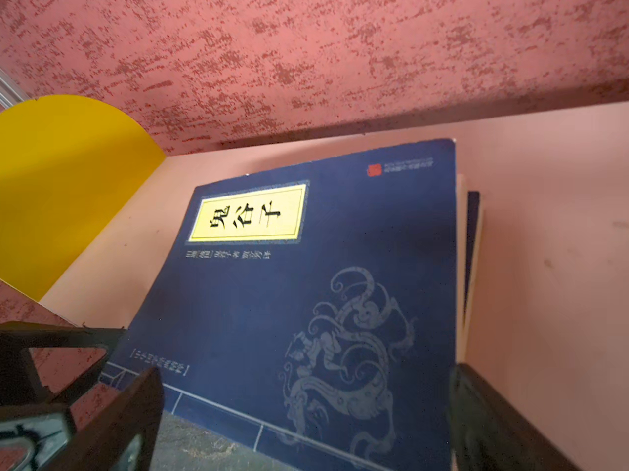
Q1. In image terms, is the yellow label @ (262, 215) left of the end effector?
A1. Yes.

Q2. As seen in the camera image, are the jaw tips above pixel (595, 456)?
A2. Yes.

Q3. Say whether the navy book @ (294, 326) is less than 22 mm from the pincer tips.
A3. No.

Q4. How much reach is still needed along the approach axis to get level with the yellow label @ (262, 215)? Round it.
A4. 0.11 m.

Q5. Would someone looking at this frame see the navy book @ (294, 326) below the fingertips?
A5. No.

